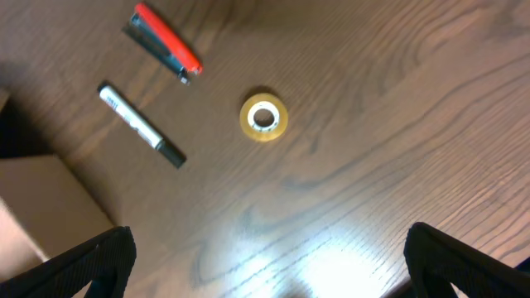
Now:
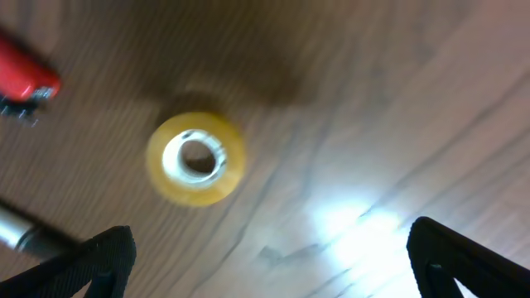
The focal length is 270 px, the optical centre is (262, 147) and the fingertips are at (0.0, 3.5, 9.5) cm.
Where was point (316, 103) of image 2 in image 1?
[326, 104]
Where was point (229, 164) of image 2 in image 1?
[279, 124]
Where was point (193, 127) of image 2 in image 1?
[267, 101]
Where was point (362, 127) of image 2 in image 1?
[348, 121]
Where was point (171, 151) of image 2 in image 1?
[252, 111]
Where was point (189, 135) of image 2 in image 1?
[262, 105]
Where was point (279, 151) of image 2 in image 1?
[304, 124]
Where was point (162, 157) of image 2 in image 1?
[247, 114]
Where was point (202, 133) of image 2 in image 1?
[269, 105]
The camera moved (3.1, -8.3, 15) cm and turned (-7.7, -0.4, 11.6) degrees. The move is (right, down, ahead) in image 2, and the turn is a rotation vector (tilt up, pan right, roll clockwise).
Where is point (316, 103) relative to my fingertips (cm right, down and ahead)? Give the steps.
Same point in image 1: (326, 104)
Lens distortion: small
Corrected for the turn = (326, 104) rotated by (7.7, 0.4, -11.6) degrees = (316, 53)
Shift in y = 53 - 103 = -50 px
Pixels from centre = 53 - 147 = -94 px
Depth = (focal length * move down - pixels from centre * move ahead) / shift = (270 * (-8.3) - (-94) * 15) / (-50) = (-2241 - (-1410)) / (-50) = -831 / (-50) = 16.6 cm
Right of the camera = (x - centre x) * depth / focal length = (316 - 262) * 16.6 / 270 = 3.3 cm
Down from the camera = (y - centre y) * depth / focal length = (103 - 147) * 16.6 / 270 = -2.7 cm
From the fingertips = (right, down, depth) - fingertips = (3.3, -2.7, 16.6) - (0.0, 3.5, 9.5) = (3.3, -6.2, 7.1) cm
Between the fingers? no
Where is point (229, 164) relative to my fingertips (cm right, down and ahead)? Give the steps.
Same point in image 1: (279, 124)
Lens distortion: small
Corrected for the turn = (279, 124) rotated by (7.7, 0.4, -11.6) degrees = (272, 84)
Shift in y = 84 - 164 = -80 px
Pixels from centre = 84 - 147 = -63 px
Depth = (focal length * move down - pixels from centre * move ahead) / shift = (270 * (-8.3) - (-63) * 15) / (-80) = (-2241 - (-945)) / (-80) = -1296 / (-80) = 16.2 cm
Right of the camera = (x - centre x) * depth / focal length = (229 - 262) * 16.2 / 270 = -2.0 cm
Down from the camera = (y - centre y) * depth / focal length = (164 - 147) * 16.2 / 270 = 1.0 cm
From the fingertips = (right, down, depth) - fingertips = (-2.0, 1.0, 16.2) - (0.0, 3.5, 9.5) = (-2.0, -2.5, 6.7) cm
Between the fingers? no
